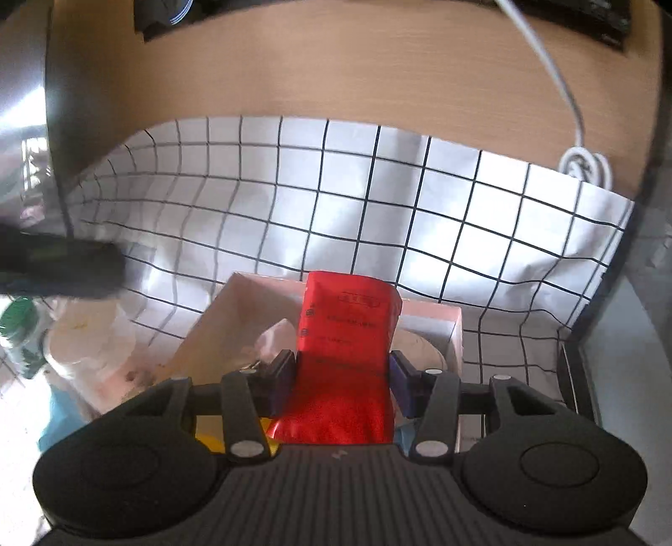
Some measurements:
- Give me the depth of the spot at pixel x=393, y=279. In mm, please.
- 293 millimeters
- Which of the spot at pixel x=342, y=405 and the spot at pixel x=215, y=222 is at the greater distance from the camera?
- the spot at pixel x=215, y=222
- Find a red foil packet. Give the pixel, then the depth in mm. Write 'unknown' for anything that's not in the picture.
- x=346, y=335, 128 millimeters
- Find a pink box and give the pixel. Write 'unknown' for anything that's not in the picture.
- x=218, y=318
